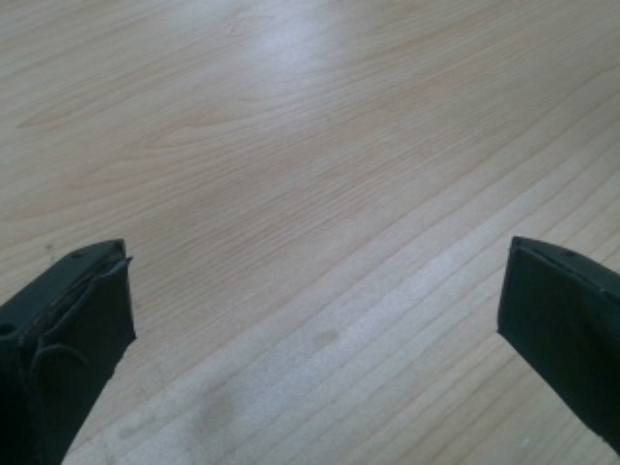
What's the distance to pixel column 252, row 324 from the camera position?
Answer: 6.1 inches
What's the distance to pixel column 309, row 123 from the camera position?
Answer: 8.2 inches
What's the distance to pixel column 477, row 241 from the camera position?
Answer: 6.9 inches
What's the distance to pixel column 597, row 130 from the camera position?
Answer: 8.1 inches
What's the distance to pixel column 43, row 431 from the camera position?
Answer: 2.4 inches
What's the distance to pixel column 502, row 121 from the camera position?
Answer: 8.3 inches
